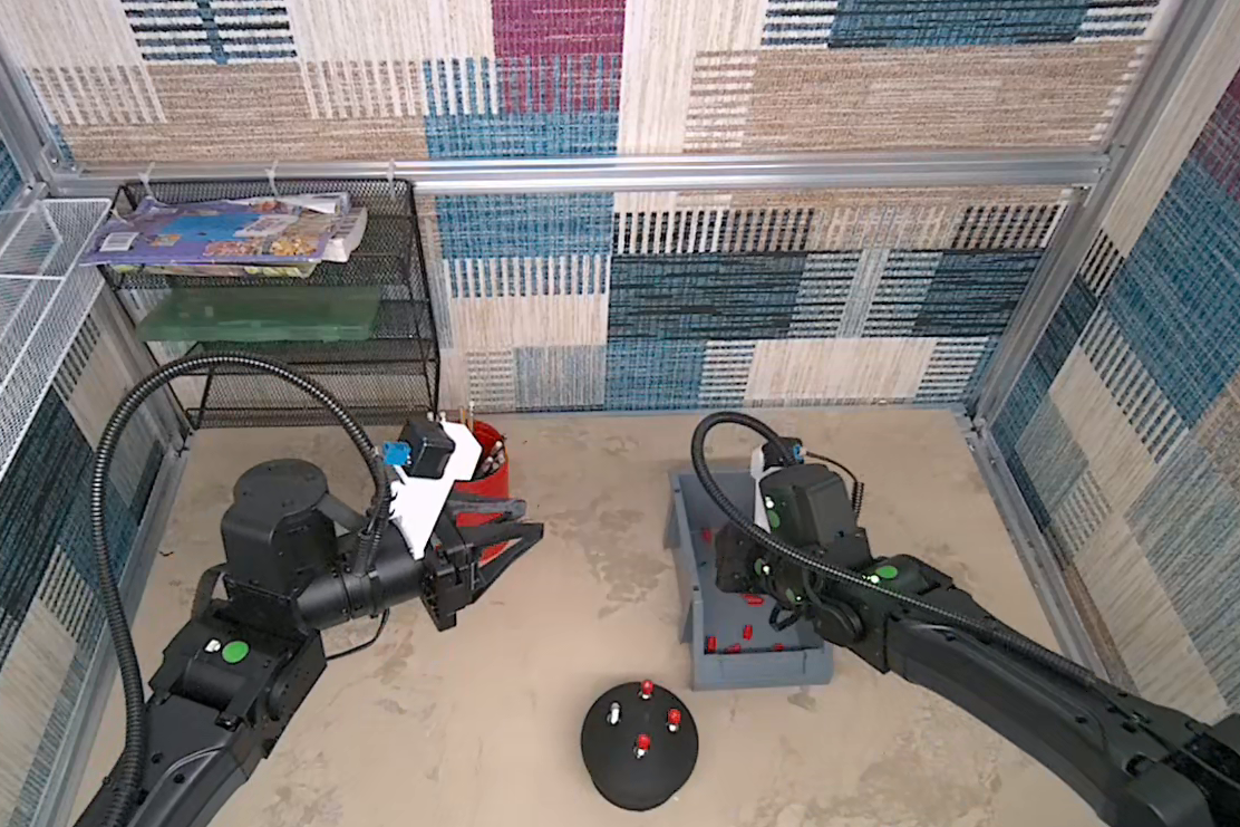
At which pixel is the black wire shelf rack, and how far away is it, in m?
(332, 347), 1.177 m
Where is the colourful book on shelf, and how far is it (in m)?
(273, 234), 0.836 m
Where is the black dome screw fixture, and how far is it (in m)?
(641, 740), 0.791 m
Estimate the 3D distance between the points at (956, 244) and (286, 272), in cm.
81.2
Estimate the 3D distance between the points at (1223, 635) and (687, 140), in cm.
75.3
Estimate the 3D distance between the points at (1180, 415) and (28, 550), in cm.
124.3
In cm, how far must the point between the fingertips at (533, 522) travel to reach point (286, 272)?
36.4
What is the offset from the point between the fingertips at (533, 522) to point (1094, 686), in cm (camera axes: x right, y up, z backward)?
33.7, -9.4, 15.2
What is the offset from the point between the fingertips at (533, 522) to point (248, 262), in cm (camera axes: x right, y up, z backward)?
-27.4, 24.3, -14.7
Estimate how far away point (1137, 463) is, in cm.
95.7
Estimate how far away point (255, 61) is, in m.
0.865
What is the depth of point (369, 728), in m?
0.937
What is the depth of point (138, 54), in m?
0.854
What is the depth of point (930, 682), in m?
0.584
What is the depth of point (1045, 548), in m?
1.134
